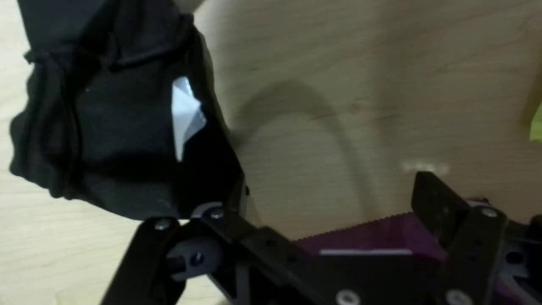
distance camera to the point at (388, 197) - 20.4 cm.
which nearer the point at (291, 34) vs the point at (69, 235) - The point at (291, 34).
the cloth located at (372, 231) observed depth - 21.2 cm.
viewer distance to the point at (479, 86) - 17.5 cm.
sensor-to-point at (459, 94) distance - 17.7 cm.
